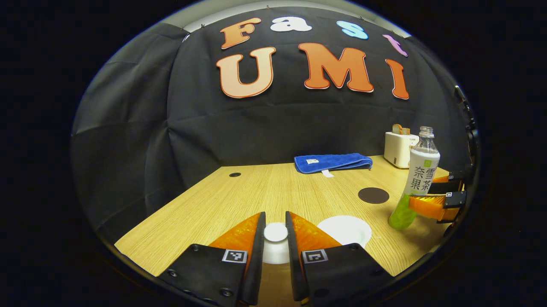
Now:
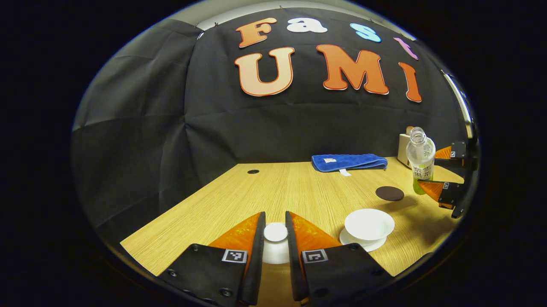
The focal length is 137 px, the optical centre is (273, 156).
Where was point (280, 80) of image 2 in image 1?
[261, 81]
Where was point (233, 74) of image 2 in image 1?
[214, 76]
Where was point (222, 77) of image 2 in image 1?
[204, 79]
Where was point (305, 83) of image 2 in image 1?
[286, 83]
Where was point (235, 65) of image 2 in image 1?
[217, 67]
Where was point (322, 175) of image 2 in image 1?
[303, 176]
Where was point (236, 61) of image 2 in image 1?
[218, 63]
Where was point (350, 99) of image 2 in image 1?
[332, 98]
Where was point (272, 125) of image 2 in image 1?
[252, 127]
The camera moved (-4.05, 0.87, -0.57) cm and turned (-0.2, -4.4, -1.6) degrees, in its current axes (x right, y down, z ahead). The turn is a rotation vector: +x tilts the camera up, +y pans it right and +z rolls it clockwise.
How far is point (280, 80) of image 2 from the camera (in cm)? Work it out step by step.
Match in image 1: (261, 81)
Lens distortion: too large to triangulate
Depth by eye ~ 56.8 cm
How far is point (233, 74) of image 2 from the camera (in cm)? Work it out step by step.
Match in image 1: (214, 76)
Lens distortion: too large to triangulate
Depth by eye ~ 58.4 cm
